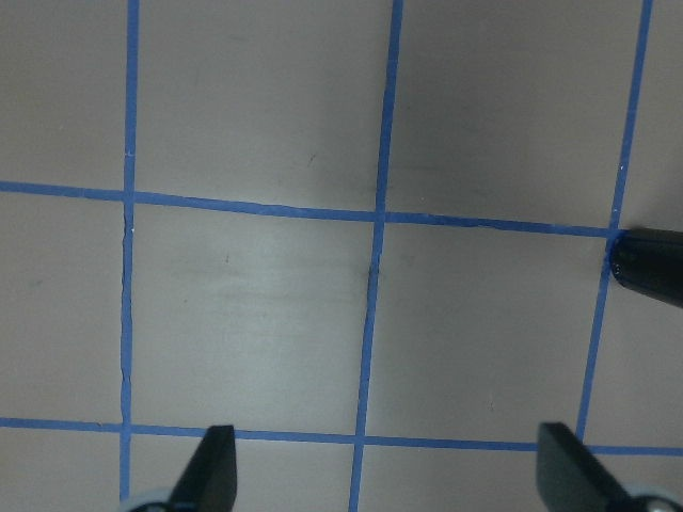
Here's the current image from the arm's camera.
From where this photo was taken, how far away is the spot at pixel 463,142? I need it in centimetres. 48.3 centimetres.
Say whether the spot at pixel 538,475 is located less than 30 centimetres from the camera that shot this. Yes.
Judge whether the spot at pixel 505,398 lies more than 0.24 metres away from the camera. Yes.
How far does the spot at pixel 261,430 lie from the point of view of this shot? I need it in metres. 0.517 metres.
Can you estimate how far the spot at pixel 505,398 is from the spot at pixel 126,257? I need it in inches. 16.4 inches.
